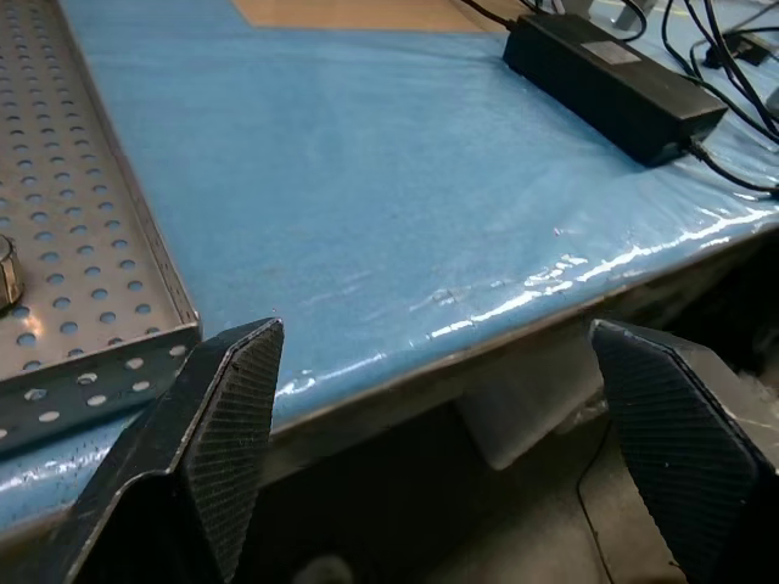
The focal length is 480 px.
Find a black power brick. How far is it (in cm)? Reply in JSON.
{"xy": [616, 90], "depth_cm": 40.2}
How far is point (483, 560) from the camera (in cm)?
81.1
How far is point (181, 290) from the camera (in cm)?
17.9
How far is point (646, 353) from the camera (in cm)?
8.5
